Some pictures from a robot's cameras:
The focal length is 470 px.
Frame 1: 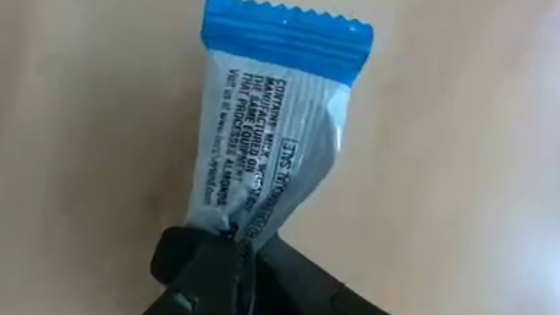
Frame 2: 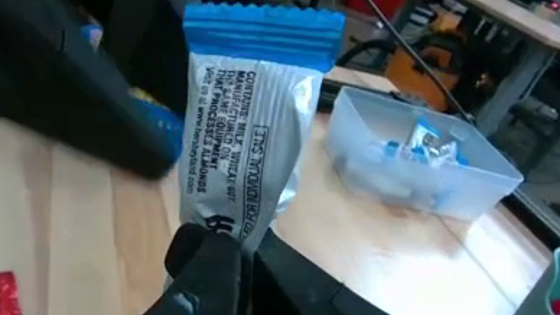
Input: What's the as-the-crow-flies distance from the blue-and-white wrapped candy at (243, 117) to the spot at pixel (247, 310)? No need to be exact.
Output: approx 4 centimeters
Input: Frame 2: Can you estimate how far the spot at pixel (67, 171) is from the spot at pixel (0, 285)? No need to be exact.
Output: That's roughly 12 centimeters.
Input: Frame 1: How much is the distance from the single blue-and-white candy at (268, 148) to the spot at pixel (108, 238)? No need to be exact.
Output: The distance is about 4 centimeters.
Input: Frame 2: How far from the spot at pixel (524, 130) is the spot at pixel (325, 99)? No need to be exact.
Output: 346 centimeters or so.
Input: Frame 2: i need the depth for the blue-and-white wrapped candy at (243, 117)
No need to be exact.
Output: Somewhere near 9 centimeters.
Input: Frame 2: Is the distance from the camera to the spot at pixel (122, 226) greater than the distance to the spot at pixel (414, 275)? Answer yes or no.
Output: no
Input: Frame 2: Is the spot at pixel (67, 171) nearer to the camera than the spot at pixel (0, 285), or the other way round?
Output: I'd say the spot at pixel (0, 285).
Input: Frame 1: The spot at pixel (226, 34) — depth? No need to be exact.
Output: 9 centimeters, roughly.
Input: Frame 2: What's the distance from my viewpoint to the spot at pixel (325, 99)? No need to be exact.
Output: I'd say 65 centimeters.
